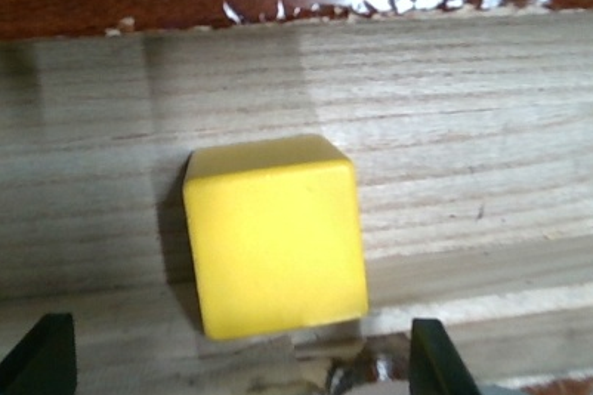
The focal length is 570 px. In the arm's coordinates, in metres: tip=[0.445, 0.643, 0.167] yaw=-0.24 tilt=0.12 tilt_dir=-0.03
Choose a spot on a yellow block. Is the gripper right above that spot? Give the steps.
Yellow block: pixel (272, 235)
Where the gripper would land: (247, 328)
Gap right in the image ≈ 0.008 m
Gap up in the image ≈ 0.027 m
Image right, in the arm's axes = (cos(yaw), sin(yaw)) = (cos(-0.24), sin(-0.24)) = (0.971, -0.238)
Image up, in the arm's axes = (-sin(yaw), cos(yaw)) = (0.238, 0.971)
Move = gap right * image right + gap up * image up = 0.008 * (0.971, -0.238) + 0.027 * (0.238, 0.971) = (0.014, 0.024) m
Target = tip + move = (0.445, 0.643) + (0.014, 0.024) = (0.459, 0.667) m
Distance to move = sqrt(0.014^2 + 0.024^2) = 0.028 m
Lined up (within 0.02 m)? 0.028 >= 0.02, so no
